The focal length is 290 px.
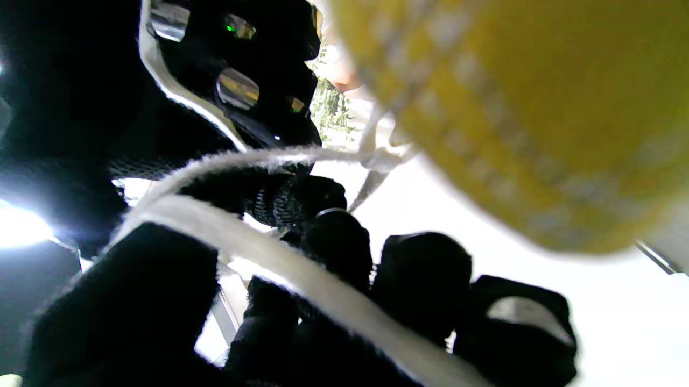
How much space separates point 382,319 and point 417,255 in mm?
19

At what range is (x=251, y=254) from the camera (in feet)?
0.239

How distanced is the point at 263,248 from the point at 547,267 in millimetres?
418

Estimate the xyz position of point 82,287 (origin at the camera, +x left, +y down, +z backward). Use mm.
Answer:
(46, 15, -54)

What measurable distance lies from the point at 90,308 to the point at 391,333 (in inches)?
2.45

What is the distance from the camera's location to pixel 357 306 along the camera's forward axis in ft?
0.246

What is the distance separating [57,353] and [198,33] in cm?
12.7

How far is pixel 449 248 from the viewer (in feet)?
0.267

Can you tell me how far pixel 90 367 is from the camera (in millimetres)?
47

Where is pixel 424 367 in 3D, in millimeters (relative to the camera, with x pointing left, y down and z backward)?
(-21, 37, -68)

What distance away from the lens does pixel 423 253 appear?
0.262 ft

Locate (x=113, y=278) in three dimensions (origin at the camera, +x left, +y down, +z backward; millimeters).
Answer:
(41, 13, -55)

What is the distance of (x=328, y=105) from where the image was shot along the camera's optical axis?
20.51 inches

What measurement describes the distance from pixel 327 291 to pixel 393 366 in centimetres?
2.3

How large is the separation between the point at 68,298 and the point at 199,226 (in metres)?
0.026

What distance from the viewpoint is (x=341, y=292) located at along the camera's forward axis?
7.6cm

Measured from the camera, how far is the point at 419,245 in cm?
8.1

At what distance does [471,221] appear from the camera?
1.379ft
